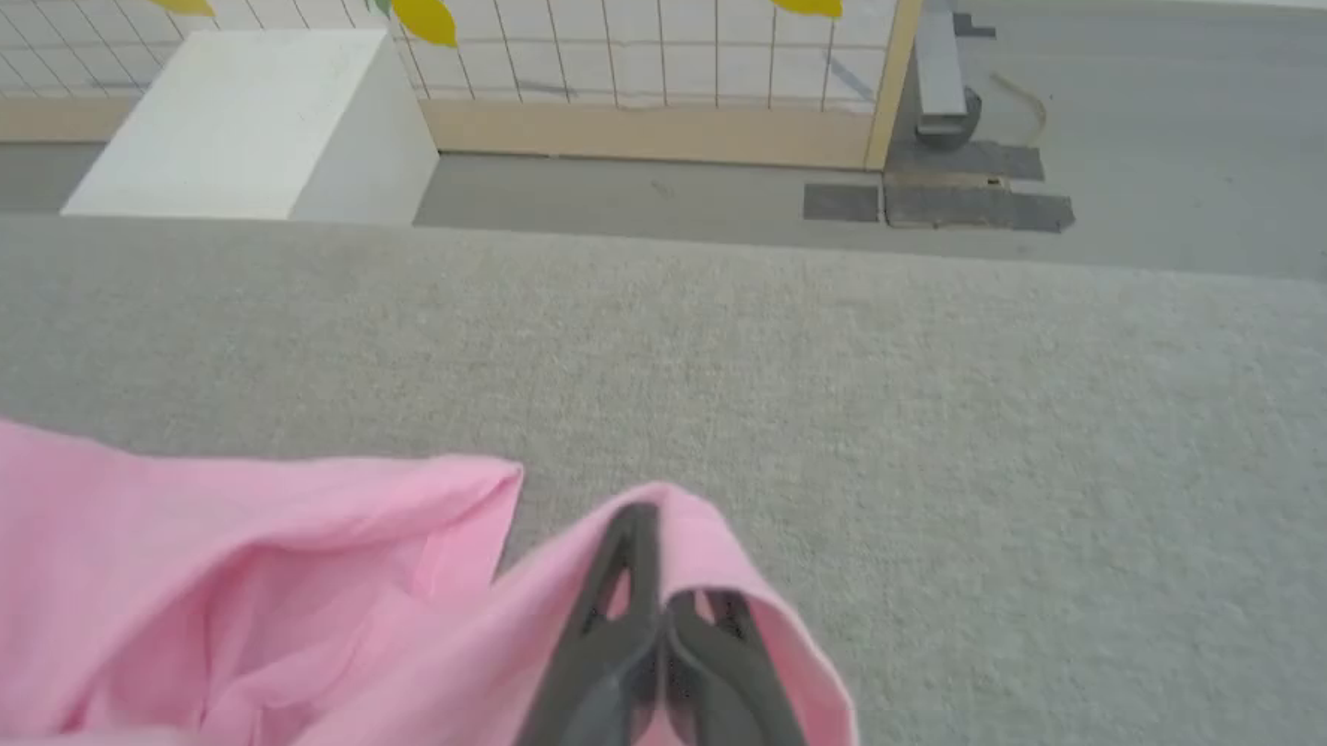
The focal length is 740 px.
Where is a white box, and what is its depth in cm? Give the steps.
Pixel: (257, 123)
Opposite edges: (126, 119), (427, 129)
Size in the image = √((427 - 126)² + (129 - 119)²) = 301 px
Actual size ≈ 27.7 cm
Distance from the camera = focal length · actual size / size in the image = 740 · 27.7 / 301 = 68.1 cm
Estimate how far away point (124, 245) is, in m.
0.272
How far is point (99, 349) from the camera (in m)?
0.238
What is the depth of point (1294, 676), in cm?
15.5
